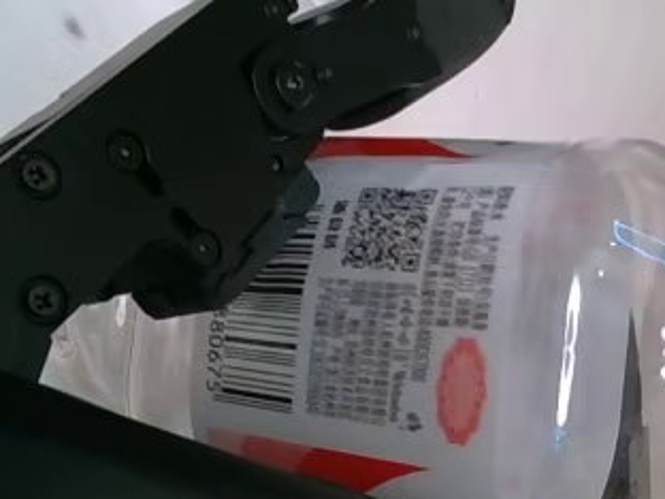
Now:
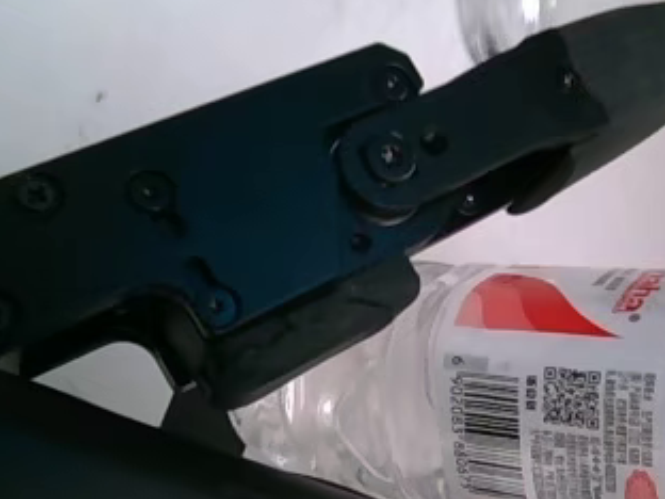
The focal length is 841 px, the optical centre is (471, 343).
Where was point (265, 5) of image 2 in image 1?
out of view
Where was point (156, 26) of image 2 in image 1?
out of view
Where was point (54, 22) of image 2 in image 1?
out of view
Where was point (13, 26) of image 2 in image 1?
out of view
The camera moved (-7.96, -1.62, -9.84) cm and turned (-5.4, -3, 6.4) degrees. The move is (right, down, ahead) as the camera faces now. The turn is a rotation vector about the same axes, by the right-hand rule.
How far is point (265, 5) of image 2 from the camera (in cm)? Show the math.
Same point in image 1: out of view, so can't triangulate
Estimated depth ≈ 19.6 cm
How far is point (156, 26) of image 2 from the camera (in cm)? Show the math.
Same point in image 1: out of view, so can't triangulate
Estimated depth ≈ 17.0 cm
